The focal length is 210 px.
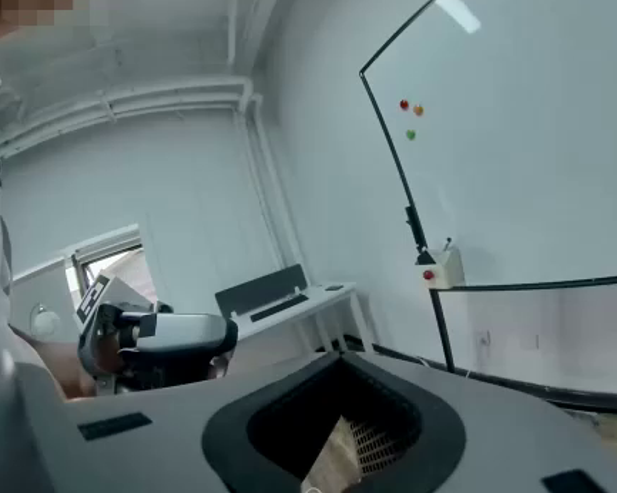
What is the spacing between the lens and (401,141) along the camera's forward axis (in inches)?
25.31

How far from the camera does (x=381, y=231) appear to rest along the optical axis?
52.76 inches

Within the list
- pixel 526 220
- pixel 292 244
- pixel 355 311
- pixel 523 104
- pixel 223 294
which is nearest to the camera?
pixel 523 104

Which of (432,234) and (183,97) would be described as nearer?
(432,234)

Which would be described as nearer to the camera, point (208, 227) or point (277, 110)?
point (208, 227)

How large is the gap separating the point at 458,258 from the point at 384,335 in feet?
4.257

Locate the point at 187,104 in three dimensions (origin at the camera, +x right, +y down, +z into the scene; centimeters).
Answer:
(-118.9, -131.5, 174.3)

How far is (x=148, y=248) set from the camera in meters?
1.657

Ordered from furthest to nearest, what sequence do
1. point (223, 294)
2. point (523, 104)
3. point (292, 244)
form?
point (292, 244)
point (223, 294)
point (523, 104)

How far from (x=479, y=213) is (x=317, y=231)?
65.54 inches

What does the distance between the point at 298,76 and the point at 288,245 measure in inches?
62.67

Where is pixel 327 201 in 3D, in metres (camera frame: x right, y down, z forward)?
(0.151, -0.382, 1.804)

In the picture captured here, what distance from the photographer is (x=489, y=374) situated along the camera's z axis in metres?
0.847

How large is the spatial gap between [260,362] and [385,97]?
208.0 centimetres

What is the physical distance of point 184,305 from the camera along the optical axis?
170.0 centimetres

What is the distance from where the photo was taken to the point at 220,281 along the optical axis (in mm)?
1838

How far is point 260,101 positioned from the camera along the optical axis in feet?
6.539

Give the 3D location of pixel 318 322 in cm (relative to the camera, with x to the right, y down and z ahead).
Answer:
(8.4, 73.9, 202.4)

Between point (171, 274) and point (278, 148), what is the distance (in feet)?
5.132

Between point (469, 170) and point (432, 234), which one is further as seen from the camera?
point (432, 234)

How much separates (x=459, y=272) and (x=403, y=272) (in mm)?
716

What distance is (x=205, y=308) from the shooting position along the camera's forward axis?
1763 mm

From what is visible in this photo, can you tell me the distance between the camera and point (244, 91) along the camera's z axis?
1.780m
